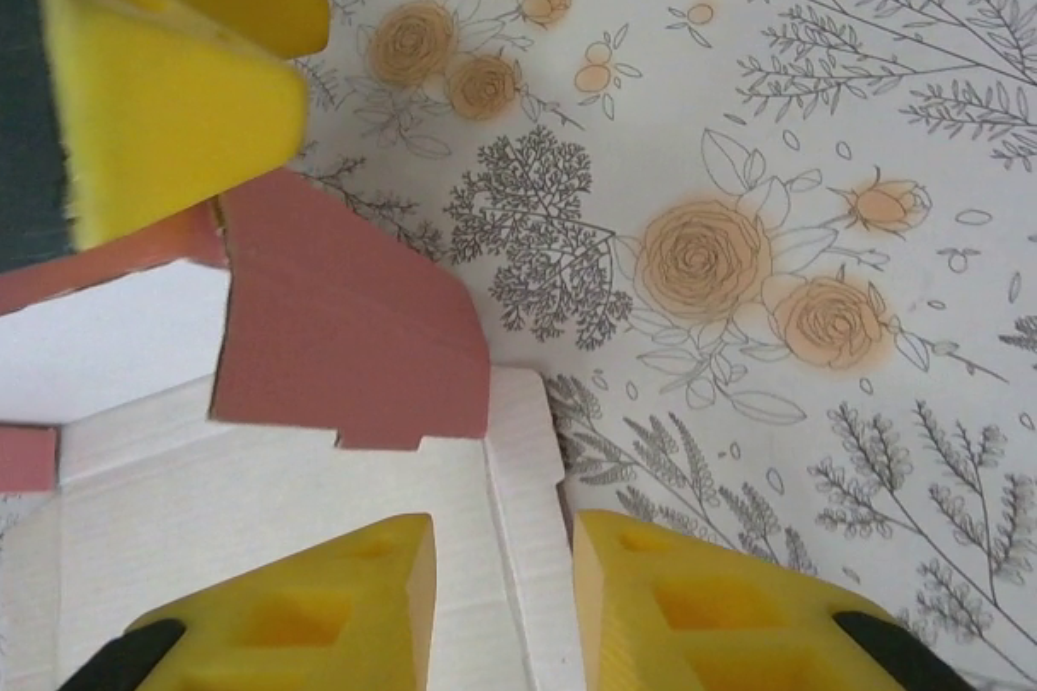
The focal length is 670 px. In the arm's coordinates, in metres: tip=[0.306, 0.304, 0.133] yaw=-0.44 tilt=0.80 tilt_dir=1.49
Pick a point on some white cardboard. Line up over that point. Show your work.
White cardboard: at (174, 504)
Where the gripper would land: (632, 515)
Error right in the picture ≈ -0.176 m
Error up in the picture ≈ 0.005 m
Picture right, in the arm's axes = (cos(yaw), sin(yaw)) = (cos(-0.44), sin(-0.44)) = (0.905, -0.426)
Picture up, in the arm's axes = (-sin(yaw), cos(yaw)) = (0.426, 0.905)
Move = error right * picture right + error up * picture up = -0.176 * (0.905, -0.426) + 0.005 * (0.426, 0.905) = (-0.157, 0.080) m
Goal = tip + move = (0.306, 0.304) + (-0.157, 0.080) = (0.149, 0.384) m
Distance to move = sqrt((-0.157)^2 + 0.080^2) = 0.176 m
Lined up before moving (within 0.02 m)? 0.176 >= 0.02, so no
